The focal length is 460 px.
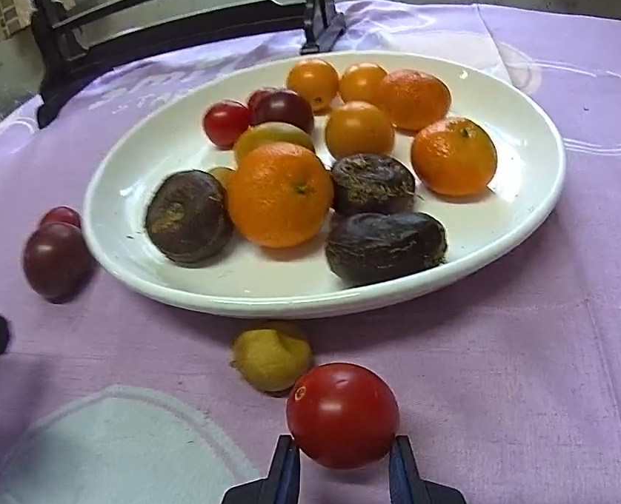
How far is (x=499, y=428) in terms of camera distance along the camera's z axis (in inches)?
5.28

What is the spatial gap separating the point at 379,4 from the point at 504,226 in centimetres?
45.0

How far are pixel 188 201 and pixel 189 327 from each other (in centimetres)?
5.5

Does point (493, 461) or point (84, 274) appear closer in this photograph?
point (493, 461)

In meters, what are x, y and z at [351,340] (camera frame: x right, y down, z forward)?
(0.016, 0.034, 0.173)

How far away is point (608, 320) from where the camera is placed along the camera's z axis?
155 millimetres

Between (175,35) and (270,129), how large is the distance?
33.9 centimetres

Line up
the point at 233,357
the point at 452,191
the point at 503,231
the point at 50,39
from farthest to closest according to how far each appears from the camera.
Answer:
the point at 50,39 → the point at 452,191 → the point at 503,231 → the point at 233,357

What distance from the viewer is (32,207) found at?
1.029 ft

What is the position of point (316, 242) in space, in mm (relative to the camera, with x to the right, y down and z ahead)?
(3, -4, 209)

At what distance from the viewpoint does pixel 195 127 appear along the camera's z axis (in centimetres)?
30.8

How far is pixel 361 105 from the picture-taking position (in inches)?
9.29

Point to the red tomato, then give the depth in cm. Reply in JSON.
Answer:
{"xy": [342, 414], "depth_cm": 11.0}

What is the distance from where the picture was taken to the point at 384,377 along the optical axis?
0.520 ft

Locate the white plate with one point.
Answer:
[521,200]

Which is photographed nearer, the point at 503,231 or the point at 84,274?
the point at 503,231

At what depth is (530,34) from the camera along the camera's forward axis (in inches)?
15.40

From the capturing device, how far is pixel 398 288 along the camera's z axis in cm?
14.4

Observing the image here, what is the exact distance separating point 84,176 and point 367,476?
1.007 ft
